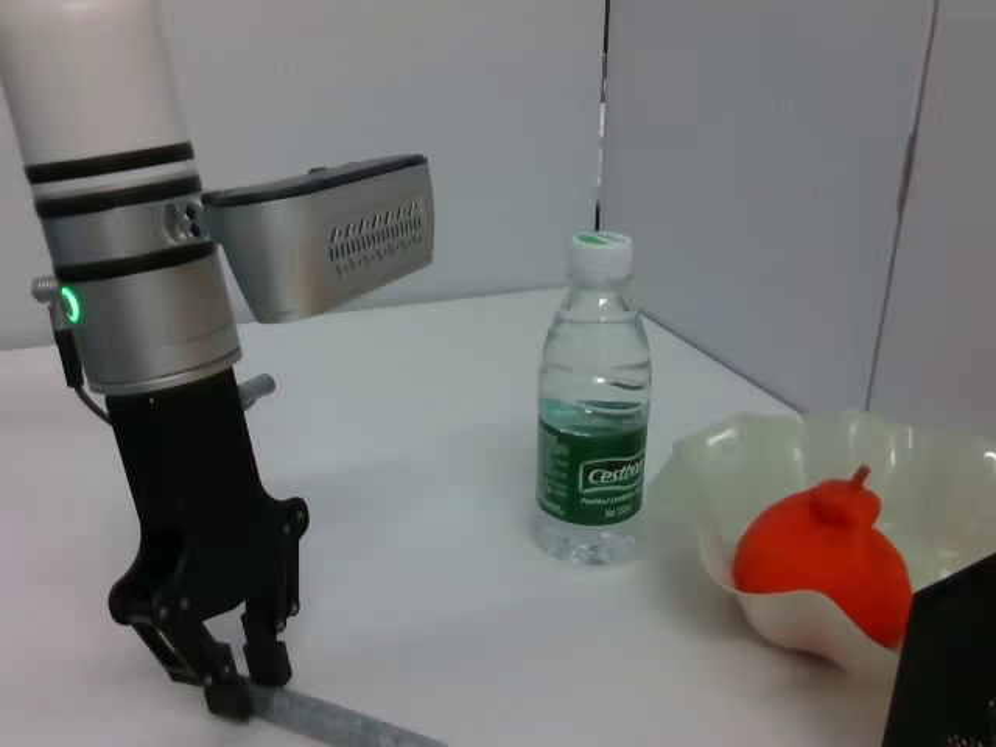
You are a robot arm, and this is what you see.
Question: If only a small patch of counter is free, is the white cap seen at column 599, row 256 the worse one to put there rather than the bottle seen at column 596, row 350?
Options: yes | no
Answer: no

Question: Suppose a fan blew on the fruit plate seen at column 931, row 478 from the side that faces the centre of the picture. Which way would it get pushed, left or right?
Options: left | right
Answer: right

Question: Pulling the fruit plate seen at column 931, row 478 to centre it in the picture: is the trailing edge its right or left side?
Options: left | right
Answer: right

